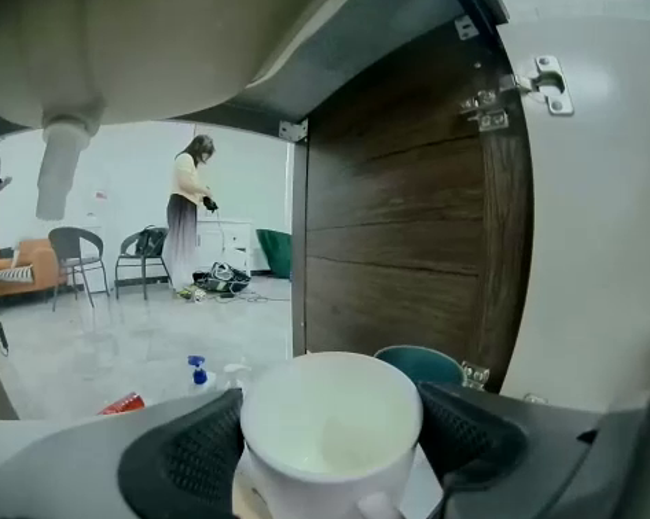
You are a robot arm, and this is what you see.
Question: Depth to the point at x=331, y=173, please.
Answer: approximately 15 inches

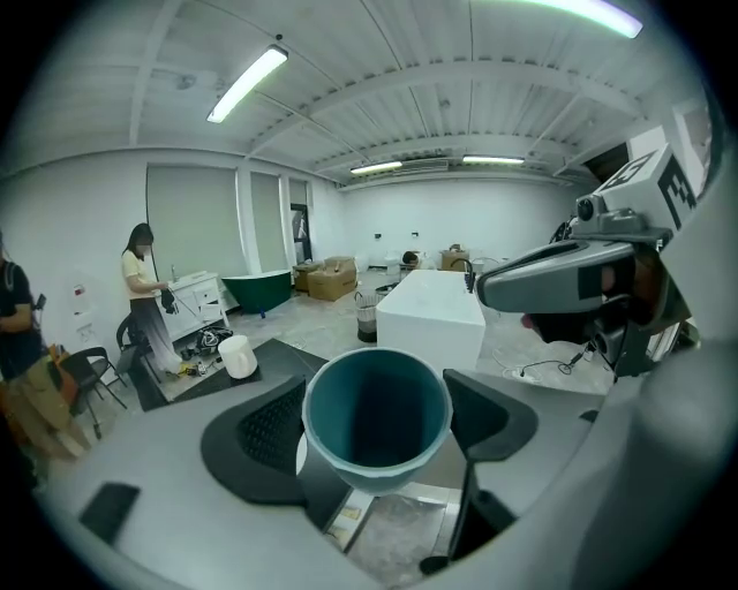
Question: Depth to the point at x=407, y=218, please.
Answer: approximately 182 inches

